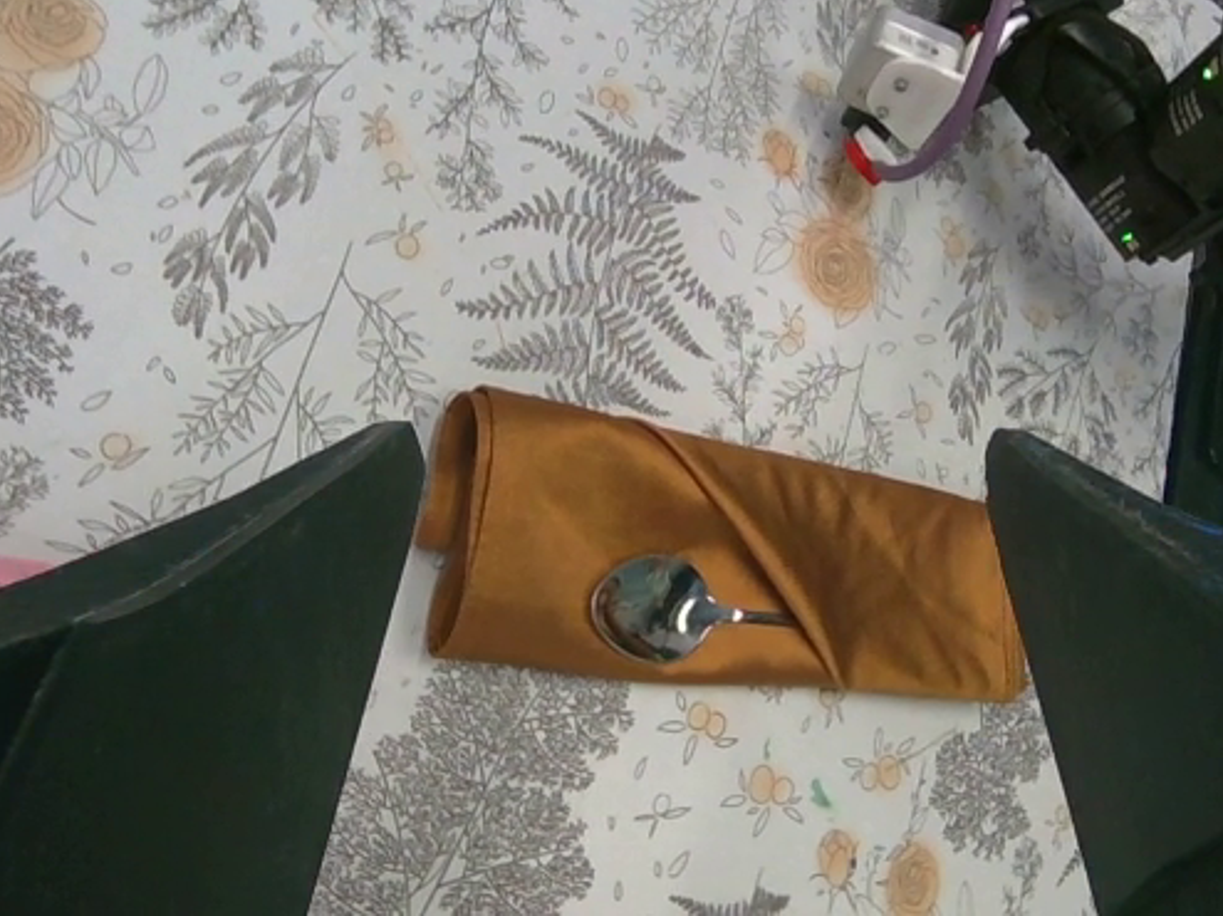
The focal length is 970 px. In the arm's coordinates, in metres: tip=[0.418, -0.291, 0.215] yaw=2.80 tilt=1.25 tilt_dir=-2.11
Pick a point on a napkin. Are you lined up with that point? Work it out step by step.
Napkin: at (548, 493)
Spot straight below the gripper: (392, 550)
Error right in the image ~ 0.040 m
Error up in the image ~ 0.019 m
Image right, in the arm's axes = (cos(yaw), sin(yaw)) = (cos(2.80), sin(2.80)) = (-0.942, 0.335)
Image up, in the arm's axes = (-sin(yaw), cos(yaw)) = (-0.335, -0.942)
Move = error right * image right + error up * image up = 0.040 * (-0.942, 0.335) + 0.019 * (-0.335, -0.942) = (-0.044, -0.004) m
New position = tip + move = (0.418, -0.291) + (-0.044, -0.004) = (0.374, -0.295) m
Distance to move = sqrt((-0.044)**2 + (-0.004)**2) = 0.044 m
Lined up (within 0.02 m)? 0.044 >= 0.02, so no
